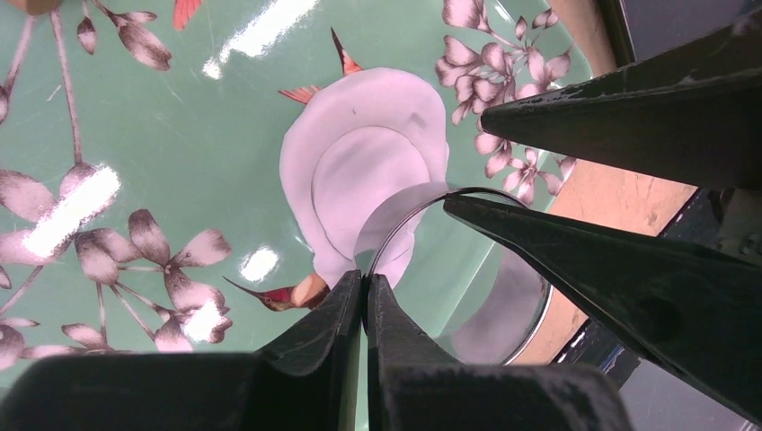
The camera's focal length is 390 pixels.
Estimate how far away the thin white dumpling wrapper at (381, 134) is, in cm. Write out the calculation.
Physical span ≈ 10.0 cm
Endpoints: (297, 218), (431, 86)
Span in the image = sqrt((431 - 297)^2 + (218 - 86)^2) = 188 px
Distance from the camera = focal length * physical span / span in the image = 390 * 10.0 / 188 = 20.7 cm
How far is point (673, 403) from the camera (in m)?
0.462
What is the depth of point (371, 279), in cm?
13.3
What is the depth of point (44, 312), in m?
0.160
